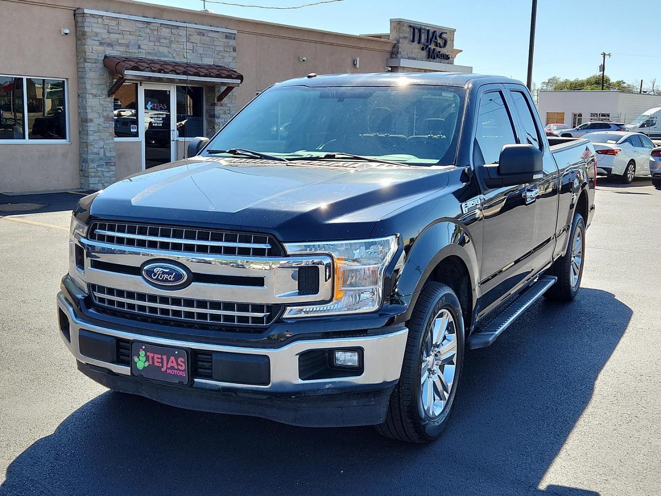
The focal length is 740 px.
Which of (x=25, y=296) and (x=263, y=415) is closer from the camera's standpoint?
(x=263, y=415)

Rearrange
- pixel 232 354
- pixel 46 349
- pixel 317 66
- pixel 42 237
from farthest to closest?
pixel 317 66, pixel 42 237, pixel 46 349, pixel 232 354

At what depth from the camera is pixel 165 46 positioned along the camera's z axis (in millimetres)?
18297

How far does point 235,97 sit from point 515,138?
1583 centimetres

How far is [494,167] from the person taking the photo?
4559mm

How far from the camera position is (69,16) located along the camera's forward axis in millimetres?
16406

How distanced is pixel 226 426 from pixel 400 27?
23344 millimetres

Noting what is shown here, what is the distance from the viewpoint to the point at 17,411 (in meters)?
4.27

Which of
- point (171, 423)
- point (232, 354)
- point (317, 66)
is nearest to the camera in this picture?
point (232, 354)

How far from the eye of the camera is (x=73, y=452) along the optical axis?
3760mm

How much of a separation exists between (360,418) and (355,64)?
21.8 metres

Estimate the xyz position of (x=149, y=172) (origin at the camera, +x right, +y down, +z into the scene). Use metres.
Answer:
(-1.09, -0.45, 4.43)

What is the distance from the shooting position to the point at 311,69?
2252 cm

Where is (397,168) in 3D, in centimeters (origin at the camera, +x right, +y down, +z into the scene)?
(40, -47, 434)

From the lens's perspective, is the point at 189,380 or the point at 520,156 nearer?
the point at 189,380

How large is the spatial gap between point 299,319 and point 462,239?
1.24 meters

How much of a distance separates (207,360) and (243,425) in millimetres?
950

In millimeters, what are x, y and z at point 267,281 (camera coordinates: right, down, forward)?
(-279, 147, 3248)

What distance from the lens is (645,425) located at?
4.29m

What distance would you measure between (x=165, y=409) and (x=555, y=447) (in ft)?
7.29

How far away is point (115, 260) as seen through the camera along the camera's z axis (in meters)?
3.54

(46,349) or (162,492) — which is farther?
(46,349)

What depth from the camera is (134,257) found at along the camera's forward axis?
347 centimetres
